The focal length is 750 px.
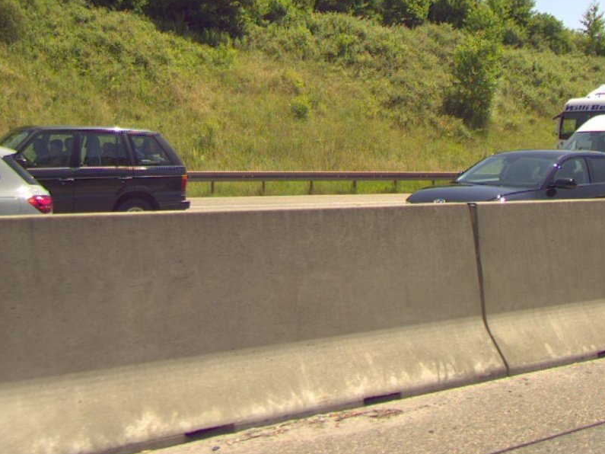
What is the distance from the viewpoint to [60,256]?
146 inches

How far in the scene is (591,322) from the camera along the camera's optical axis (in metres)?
6.20

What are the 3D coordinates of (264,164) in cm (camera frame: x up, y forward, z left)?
(215, 2679, 138)

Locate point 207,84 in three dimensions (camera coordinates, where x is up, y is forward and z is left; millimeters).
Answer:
(6104, 32947, 4278)

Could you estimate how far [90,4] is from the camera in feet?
114

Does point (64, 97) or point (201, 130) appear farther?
point (201, 130)

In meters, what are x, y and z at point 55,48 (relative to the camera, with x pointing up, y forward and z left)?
(7.16, 29.96, 10.35)

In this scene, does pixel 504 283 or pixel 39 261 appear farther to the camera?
pixel 504 283

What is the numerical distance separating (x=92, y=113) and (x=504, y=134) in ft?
75.7

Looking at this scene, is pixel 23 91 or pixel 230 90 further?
pixel 230 90

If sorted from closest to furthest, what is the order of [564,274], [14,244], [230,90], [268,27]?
[14,244]
[564,274]
[230,90]
[268,27]

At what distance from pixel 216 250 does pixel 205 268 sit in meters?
0.12

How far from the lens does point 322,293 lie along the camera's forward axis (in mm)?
4735

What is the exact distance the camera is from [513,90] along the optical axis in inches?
1858

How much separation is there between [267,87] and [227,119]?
225 inches

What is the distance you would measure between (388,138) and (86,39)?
47.5 feet

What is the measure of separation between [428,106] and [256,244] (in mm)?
36391

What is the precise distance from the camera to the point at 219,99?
3201 cm

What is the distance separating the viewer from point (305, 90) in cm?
3612

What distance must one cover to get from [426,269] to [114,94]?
2542 cm

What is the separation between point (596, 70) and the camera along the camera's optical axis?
56.1m

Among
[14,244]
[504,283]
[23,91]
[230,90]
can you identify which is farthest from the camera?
[230,90]

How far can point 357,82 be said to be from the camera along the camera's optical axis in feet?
129
